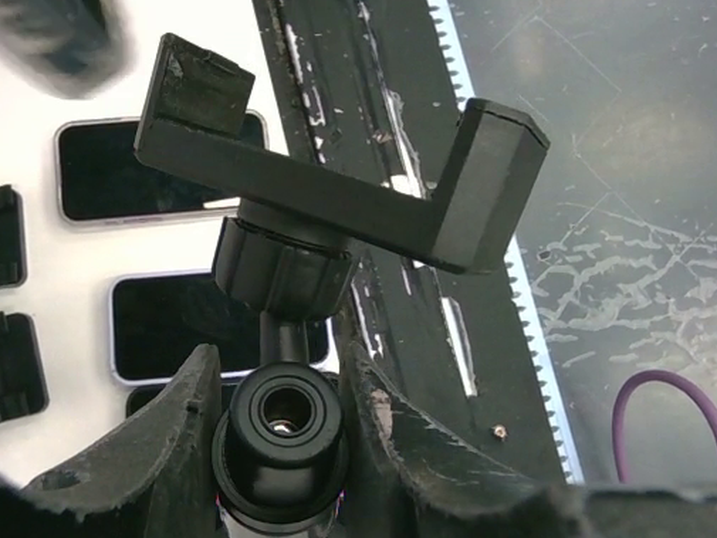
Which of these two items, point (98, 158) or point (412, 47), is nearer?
point (98, 158)

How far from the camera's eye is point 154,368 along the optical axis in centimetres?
40.1

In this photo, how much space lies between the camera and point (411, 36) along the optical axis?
47.8 cm

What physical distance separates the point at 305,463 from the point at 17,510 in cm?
6.3

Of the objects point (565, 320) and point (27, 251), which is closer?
point (27, 251)

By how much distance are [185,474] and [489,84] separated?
45.5 cm

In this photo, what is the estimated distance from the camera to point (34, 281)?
403 mm

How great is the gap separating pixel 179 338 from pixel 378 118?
0.713 ft

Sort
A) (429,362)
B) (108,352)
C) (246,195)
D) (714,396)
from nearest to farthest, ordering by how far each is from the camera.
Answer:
(246,195) → (108,352) → (429,362) → (714,396)

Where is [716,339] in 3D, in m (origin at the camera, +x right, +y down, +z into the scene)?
(0.262, 0.053, 0.481)

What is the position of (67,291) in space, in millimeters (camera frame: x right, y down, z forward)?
(-202, 16, 406)

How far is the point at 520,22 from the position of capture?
0.50 meters

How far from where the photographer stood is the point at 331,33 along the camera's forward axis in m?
0.47

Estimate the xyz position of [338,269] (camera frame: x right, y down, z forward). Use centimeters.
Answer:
(-0.4, 0.0, 11.3)

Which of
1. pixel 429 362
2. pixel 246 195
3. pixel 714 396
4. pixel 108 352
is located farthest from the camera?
pixel 714 396

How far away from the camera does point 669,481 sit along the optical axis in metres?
0.46

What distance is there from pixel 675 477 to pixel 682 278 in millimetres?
145

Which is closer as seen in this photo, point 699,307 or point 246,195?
point 246,195

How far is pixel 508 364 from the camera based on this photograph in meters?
0.45

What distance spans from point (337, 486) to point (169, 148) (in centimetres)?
6.8

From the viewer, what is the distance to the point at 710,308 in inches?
19.07

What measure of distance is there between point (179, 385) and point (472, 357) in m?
0.36

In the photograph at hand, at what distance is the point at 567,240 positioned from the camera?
473 millimetres
